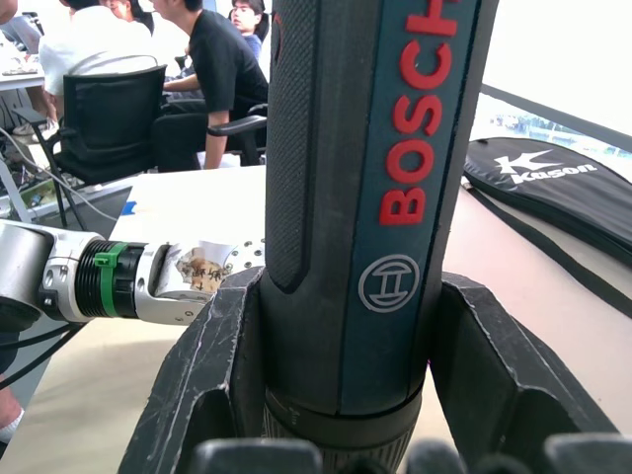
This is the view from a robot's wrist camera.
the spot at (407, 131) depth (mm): 59
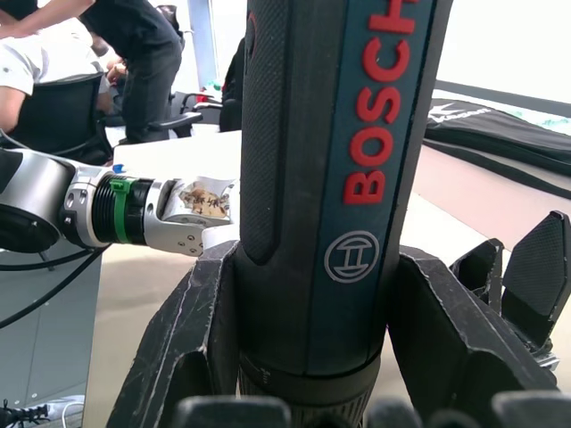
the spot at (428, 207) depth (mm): 441
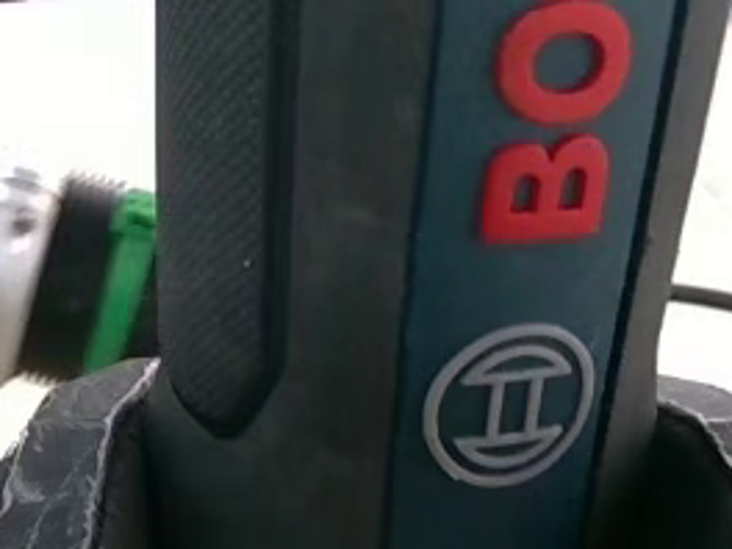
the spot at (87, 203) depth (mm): 258
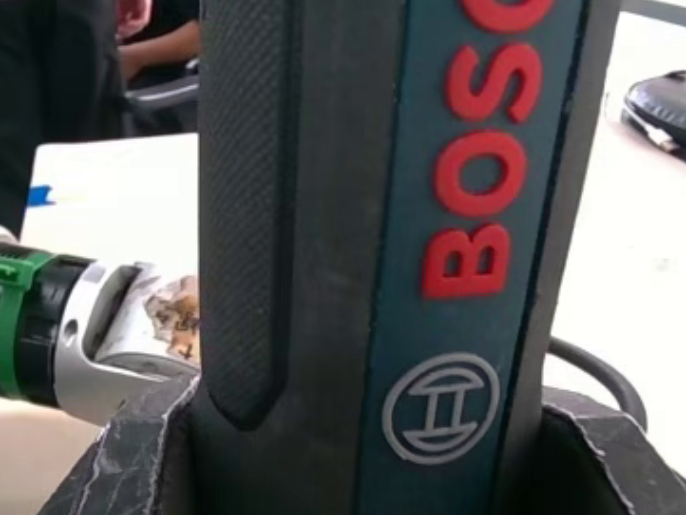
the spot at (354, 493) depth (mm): 66
